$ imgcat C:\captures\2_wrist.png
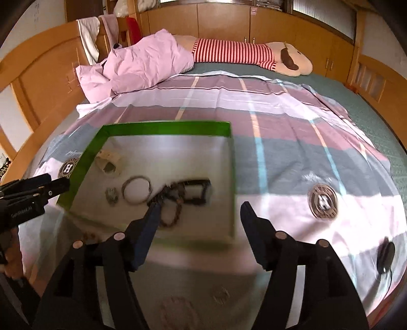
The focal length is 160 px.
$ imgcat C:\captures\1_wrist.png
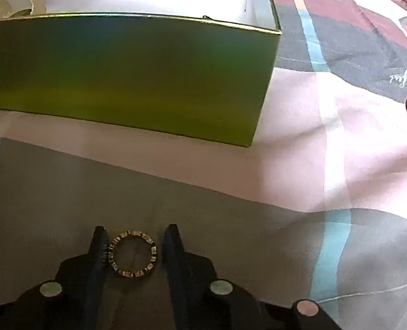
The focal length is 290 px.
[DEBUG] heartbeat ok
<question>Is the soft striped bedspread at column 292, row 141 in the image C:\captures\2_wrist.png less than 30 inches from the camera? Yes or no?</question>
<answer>yes</answer>
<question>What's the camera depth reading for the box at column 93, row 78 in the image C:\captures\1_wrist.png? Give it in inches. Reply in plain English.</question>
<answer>5.3 inches, roughly.</answer>
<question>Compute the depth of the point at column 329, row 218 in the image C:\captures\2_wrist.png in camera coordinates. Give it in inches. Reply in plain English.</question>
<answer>I'd say 7.9 inches.</answer>
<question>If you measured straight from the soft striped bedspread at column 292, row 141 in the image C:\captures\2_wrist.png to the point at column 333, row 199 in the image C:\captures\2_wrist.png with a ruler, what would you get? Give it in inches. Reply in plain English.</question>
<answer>approx 6.7 inches</answer>
